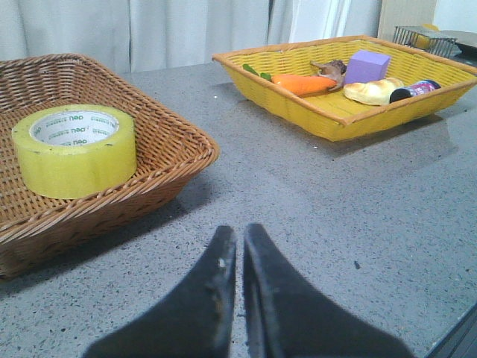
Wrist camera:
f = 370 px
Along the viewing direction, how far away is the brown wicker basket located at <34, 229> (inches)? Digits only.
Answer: 9.7
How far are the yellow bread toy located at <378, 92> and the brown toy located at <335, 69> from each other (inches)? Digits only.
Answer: 4.4
